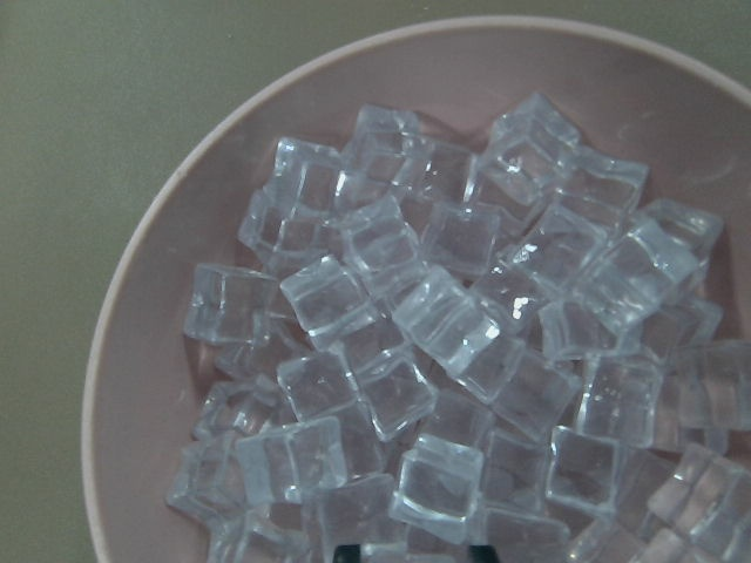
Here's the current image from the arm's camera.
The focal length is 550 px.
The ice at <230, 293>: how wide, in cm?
The ice at <230, 293>: about 2.0 centimeters.

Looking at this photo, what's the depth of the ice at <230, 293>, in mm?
Somewhere near 171 millimeters.

